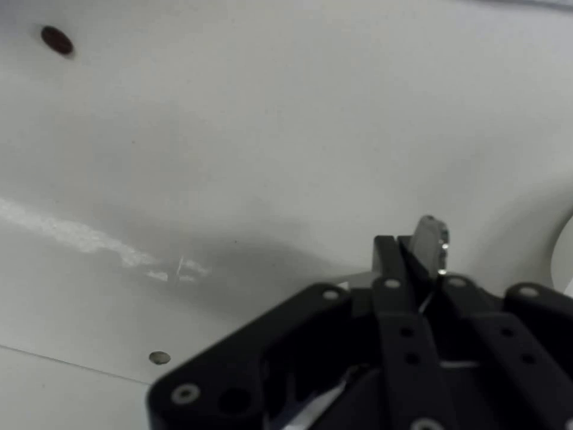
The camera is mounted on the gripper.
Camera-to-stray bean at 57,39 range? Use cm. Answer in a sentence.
I'd say 18.5cm.

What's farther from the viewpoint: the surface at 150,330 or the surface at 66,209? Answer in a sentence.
It's the surface at 150,330.

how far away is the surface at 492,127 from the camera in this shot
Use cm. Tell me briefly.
Maybe 21.3cm.

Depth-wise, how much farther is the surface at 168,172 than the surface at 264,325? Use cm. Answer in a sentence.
It's 11.5cm farther away.

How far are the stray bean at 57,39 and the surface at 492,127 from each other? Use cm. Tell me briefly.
19.9cm

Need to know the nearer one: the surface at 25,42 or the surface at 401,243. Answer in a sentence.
I'd say the surface at 401,243.

